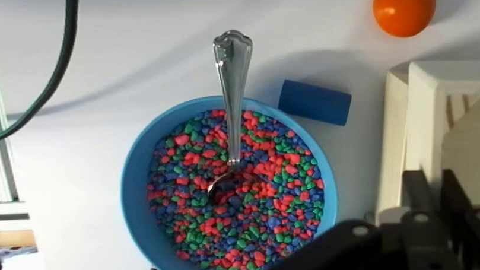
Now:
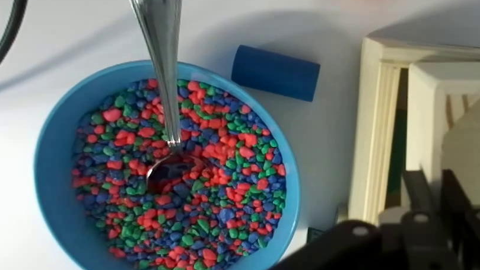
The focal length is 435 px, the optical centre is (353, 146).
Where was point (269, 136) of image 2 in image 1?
[310, 156]
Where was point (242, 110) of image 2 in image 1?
[288, 134]
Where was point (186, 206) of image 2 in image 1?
[239, 215]
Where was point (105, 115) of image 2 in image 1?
[177, 140]
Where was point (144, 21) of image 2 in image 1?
[223, 70]
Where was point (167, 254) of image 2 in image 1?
[224, 256]
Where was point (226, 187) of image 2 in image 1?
[273, 199]
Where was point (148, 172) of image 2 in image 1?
[209, 187]
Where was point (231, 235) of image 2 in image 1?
[278, 239]
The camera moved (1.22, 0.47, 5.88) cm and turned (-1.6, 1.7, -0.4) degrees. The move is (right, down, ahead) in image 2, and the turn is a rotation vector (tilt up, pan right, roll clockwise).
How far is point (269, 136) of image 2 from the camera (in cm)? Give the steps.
Same point in image 1: (310, 156)
Lens distortion: small
Without the rotation = (310, 156) rotated by (1.6, -1.7, 0.4) degrees = (297, 144)
Shift in x = 297 − 269 = 28 px
Pixels from centre = 297 − 353 = -56 px
Depth = (focal length × move right − pixels from centre × move ahead) ÷ shift = (435 × 1.22 − (-56) × 5.88) ÷ 28 = (530.7 − (-329.28)) ÷ 28 = 859.98 ÷ 28 = 30.7 cm
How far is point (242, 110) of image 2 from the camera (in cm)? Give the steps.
Same point in image 1: (288, 134)
Lens distortion: small
Without the rotation = (288, 134) rotated by (1.6, -1.7, 0.4) degrees = (275, 121)
Shift in x = 275 − 242 = 33 px
Pixels from centre = 275 − 353 = -78 px
Depth = (focal length × move right − pixels from centre × move ahead) ÷ shift = (435 × 1.22 − (-78) × 5.88) ÷ 33 = (530.7 − (-458.64)) ÷ 33 = 989.34 ÷ 33 = 30.0 cm
